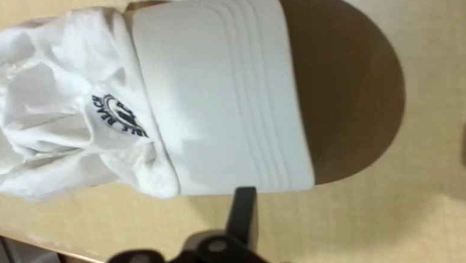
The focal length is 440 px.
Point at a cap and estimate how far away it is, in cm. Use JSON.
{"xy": [143, 100], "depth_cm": 21.1}
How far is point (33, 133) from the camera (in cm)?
26.3
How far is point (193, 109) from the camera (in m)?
0.205
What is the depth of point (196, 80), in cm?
20.2
